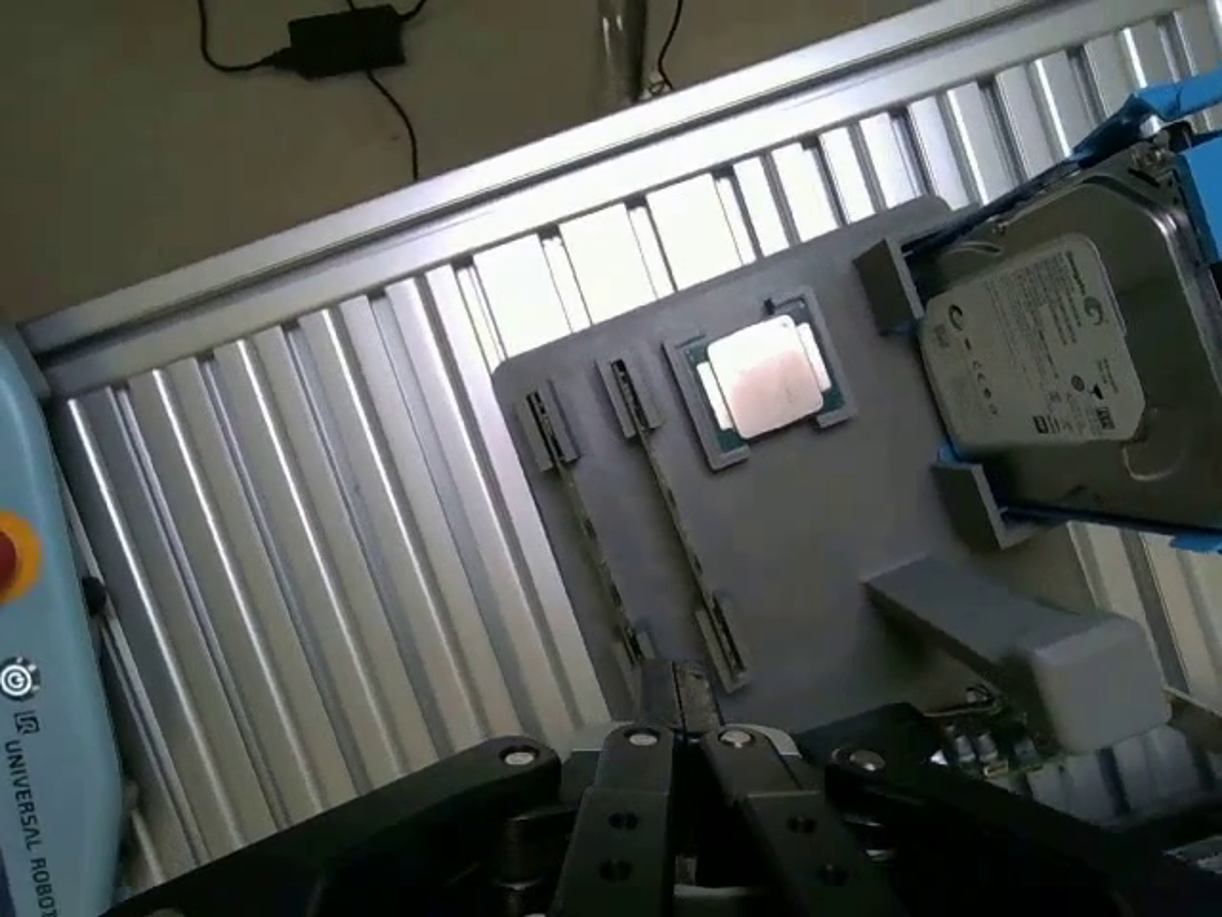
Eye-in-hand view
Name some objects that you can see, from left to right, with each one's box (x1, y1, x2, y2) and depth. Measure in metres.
black power adapter: [275, 6, 405, 80]; 1.147 m
gray plastic board: [495, 199, 1086, 730]; 0.320 m
silver computer processor: [697, 315, 832, 439]; 0.305 m
silver computer processor: [918, 138, 1222, 527]; 0.217 m

